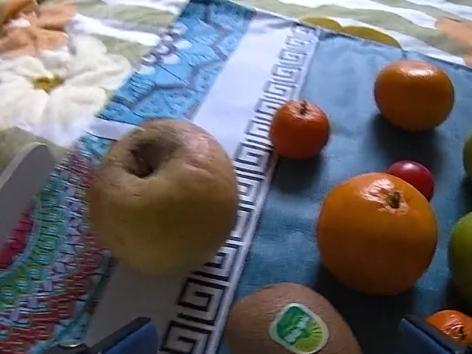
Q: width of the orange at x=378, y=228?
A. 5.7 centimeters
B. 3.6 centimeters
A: A
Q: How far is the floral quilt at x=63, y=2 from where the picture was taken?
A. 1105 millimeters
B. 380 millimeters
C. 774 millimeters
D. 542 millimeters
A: C
